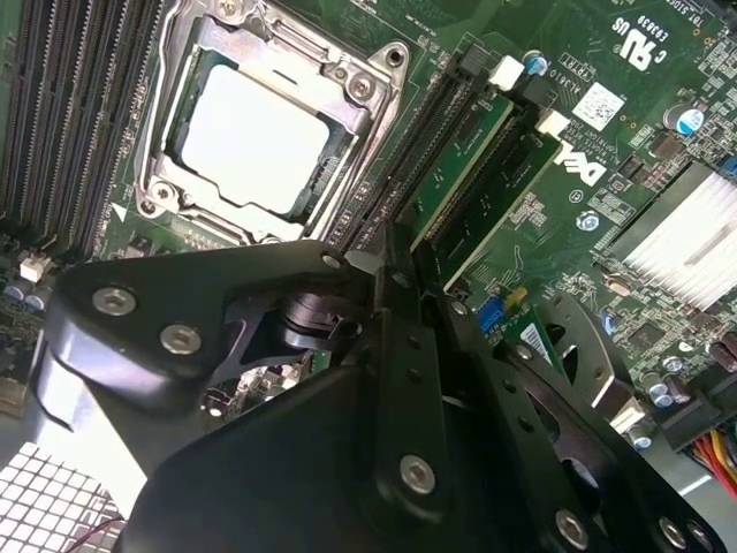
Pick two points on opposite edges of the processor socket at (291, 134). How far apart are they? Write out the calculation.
Actual size ≈ 7.6 cm
Edge pixels: (156, 96), (372, 158)
Size in the image = sqrt((372 - 156)^2 + (158 - 96)^2) = 225 px
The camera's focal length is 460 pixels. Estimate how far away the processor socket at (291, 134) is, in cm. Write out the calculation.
Distance from the camera = focal length * actual size / size in the image = 460 * 7.6 / 225 = 15.5 cm
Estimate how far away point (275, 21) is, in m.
0.139
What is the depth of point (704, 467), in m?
0.197
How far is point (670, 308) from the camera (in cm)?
19.0
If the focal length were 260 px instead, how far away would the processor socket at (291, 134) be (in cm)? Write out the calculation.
Distance from the camera = focal length * actual size / size in the image = 260 * 7.6 / 225 = 8.8 cm
